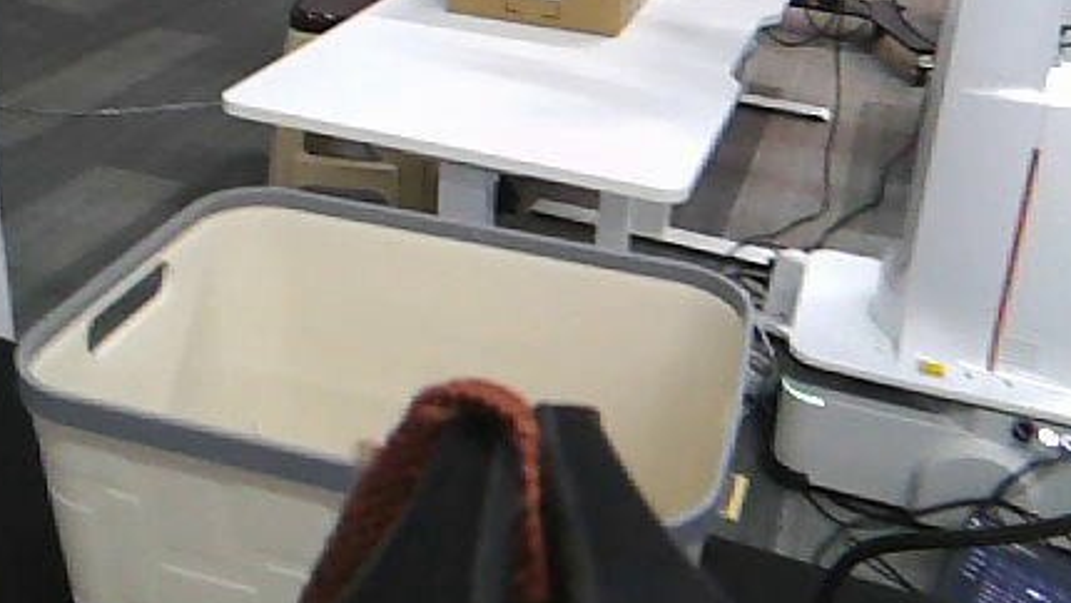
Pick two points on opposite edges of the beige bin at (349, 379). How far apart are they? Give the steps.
True size ≈ 38.7 cm
Edges: (55, 516), (726, 278)
Size in the image = √((726 - 55)² + (516 - 278)²) = 712 px
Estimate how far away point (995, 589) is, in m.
1.706
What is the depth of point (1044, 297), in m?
1.884
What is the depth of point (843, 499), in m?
2.056
